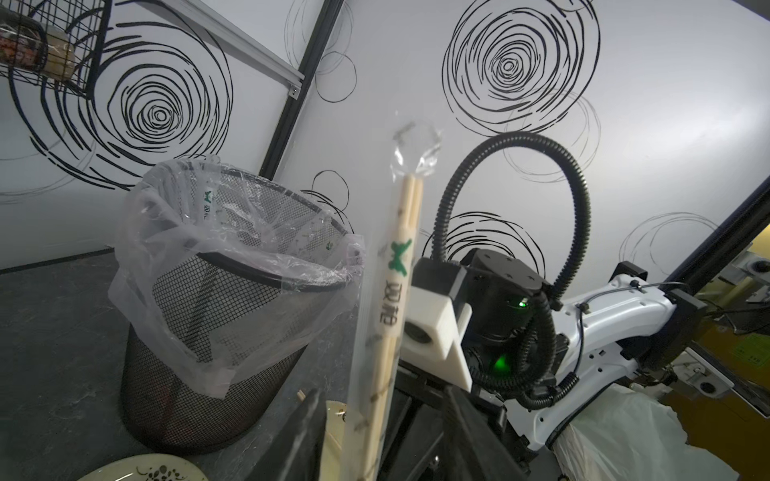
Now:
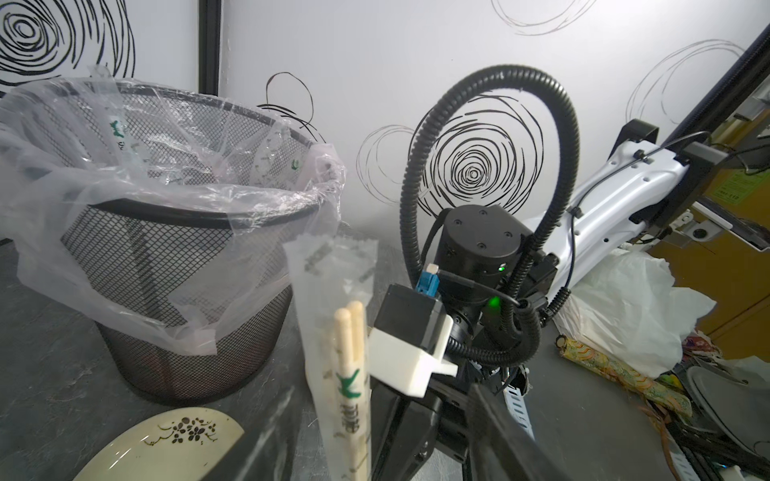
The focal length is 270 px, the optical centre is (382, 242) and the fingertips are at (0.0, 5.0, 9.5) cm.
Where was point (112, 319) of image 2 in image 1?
[157, 342]
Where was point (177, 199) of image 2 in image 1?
[251, 259]
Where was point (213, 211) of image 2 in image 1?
[272, 272]
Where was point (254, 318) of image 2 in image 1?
[264, 372]
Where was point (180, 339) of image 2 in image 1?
[205, 372]
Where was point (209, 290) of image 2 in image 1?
[241, 336]
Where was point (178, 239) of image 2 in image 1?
[237, 288]
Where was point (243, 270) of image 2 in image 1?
[274, 324]
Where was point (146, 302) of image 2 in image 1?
[188, 334]
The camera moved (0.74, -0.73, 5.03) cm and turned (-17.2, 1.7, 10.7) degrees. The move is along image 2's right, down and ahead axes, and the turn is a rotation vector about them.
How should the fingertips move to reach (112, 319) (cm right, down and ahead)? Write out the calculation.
Same point in image 1: (157, 342)
Lens distortion: small
Without the rotation = (157, 342) rotated by (17.2, -1.7, -10.7) degrees = (177, 296)
Disparity in x = 177 - 112 = 65 px
Pixels from centre = 177 - 382 = -205 px
Depth = (focal length * move right - pixels from centre * move ahead) / disparity = (270 * 0.74 - (-205) * 5.03) / 65 = (199.8 - (-1031.15)) / 65 = 1230.95 / 65 = 18.9 cm
Right of the camera: about -19.0 cm
Down from the camera: about 5.0 cm
From the fingertips = (right, down, depth) - fingertips = (-19.0, 5.0, 18.9) - (0.0, 5.0, 9.5) = (-19.0, 0.0, 9.4) cm
Between the fingers? no
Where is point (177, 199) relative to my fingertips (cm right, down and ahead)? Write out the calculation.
Same point in image 1: (251, 259)
Lens distortion: small
Without the rotation = (251, 259) rotated by (17.2, -1.7, -10.7) degrees = (237, 203)
Disparity in x = 237 - 177 = 60 px
Pixels from centre = 237 - 382 = -145 px
Depth = (focal length * move right - pixels from centre * move ahead) / disparity = (270 * 0.74 - (-145) * 5.03) / 60 = (199.8 - (-729.35)) / 60 = 929.15 / 60 = 15.5 cm
Right of the camera: about -11.8 cm
Down from the camera: about -2.3 cm
From the fingertips = (right, down, depth) - fingertips = (-11.8, -2.3, 15.5) - (0.0, 5.0, 9.5) = (-11.8, -7.3, 6.0) cm
Between the fingers? no
